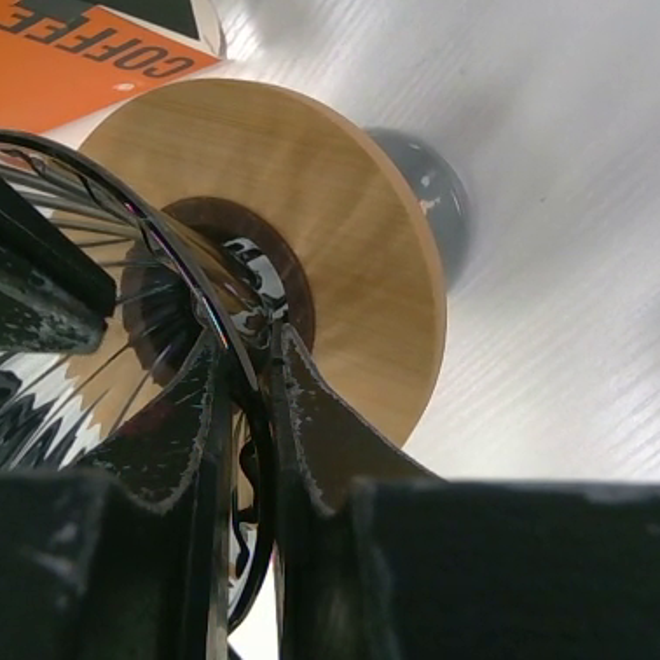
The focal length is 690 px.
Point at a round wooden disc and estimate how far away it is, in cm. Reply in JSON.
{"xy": [259, 145], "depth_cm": 16.8}
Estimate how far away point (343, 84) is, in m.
0.302
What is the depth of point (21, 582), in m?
0.030
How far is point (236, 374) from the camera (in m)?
0.115
